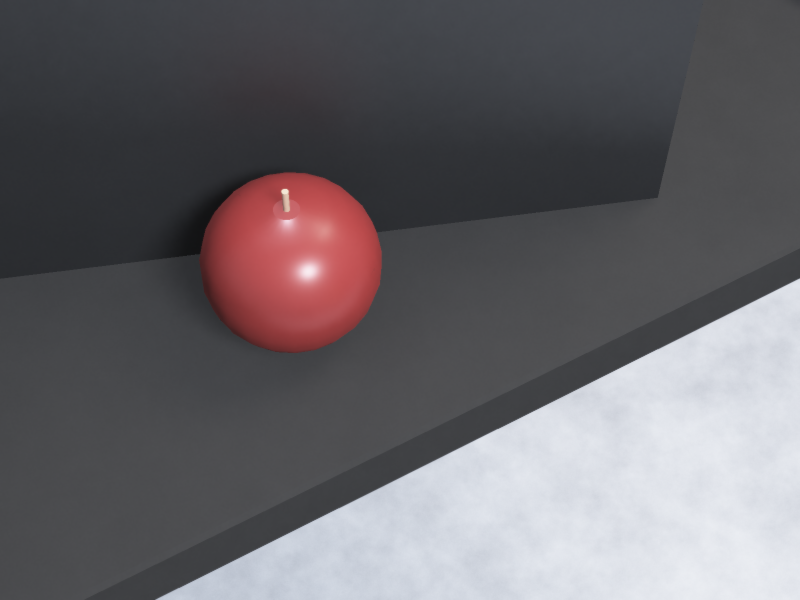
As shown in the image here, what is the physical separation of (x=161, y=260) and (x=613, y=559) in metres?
0.79

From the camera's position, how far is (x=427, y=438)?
561mm

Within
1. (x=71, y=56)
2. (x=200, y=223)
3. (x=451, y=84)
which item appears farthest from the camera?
(x=200, y=223)

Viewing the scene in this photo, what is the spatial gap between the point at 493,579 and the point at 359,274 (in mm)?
794

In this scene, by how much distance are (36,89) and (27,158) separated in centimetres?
3.6

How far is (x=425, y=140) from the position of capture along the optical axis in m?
0.57

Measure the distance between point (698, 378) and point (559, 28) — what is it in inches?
36.40

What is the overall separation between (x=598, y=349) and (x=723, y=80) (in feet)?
0.52

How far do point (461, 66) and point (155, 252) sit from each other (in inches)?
5.94

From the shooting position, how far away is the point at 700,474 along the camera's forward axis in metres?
1.35

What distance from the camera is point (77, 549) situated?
0.53 metres

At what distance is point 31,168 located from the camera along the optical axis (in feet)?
1.79

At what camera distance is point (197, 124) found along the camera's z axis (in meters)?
0.54

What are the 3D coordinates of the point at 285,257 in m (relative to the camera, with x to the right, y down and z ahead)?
(-0.041, -0.015, 0.527)

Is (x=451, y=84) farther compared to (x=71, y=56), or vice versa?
(x=451, y=84)

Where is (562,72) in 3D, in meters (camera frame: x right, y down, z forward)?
(0.061, -0.085, 0.551)

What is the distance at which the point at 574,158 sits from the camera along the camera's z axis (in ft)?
1.94

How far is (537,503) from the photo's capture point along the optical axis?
4.364ft

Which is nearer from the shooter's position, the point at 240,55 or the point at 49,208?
the point at 240,55

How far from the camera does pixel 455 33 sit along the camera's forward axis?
1.724 feet

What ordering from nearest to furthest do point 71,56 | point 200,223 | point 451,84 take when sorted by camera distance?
point 71,56
point 451,84
point 200,223

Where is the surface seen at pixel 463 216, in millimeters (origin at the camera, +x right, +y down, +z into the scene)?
(26, -35, 611)
